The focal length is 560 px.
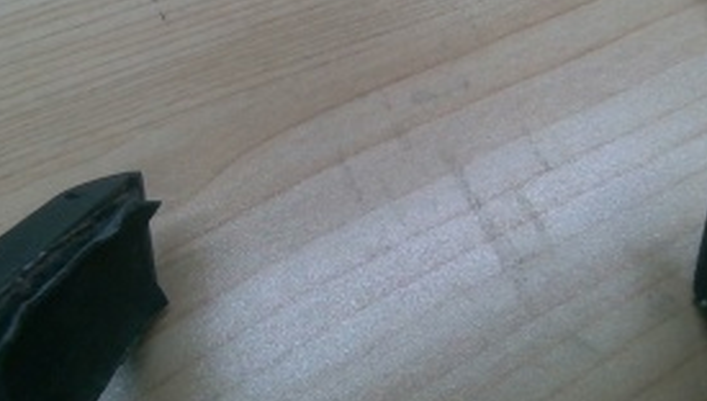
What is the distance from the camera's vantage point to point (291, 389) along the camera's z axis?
93mm

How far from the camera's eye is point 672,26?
0.118 metres

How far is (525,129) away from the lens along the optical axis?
110 millimetres

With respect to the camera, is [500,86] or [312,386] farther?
[500,86]

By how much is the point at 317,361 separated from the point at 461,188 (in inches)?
1.59

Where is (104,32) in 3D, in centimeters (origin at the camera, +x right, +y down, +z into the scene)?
(-5.5, -3.7, 12.2)

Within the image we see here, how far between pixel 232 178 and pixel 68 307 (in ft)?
0.146

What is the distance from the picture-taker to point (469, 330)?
96 mm

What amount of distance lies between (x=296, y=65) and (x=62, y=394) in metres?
0.074

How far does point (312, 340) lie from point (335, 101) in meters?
0.047

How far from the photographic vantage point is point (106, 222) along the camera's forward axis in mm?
76

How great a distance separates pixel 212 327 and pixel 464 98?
65 millimetres

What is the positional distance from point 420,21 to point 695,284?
0.074 meters

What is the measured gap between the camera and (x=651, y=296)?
97mm

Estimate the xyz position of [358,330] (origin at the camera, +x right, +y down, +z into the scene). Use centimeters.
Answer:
(0.1, 2.2, 9.6)

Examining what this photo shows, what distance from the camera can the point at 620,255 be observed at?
3.92 inches

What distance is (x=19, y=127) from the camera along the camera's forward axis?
113 millimetres

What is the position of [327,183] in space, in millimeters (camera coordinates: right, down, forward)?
(-5, -3, 107)

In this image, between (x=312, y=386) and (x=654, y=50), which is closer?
(x=312, y=386)

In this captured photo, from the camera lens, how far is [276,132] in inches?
4.38
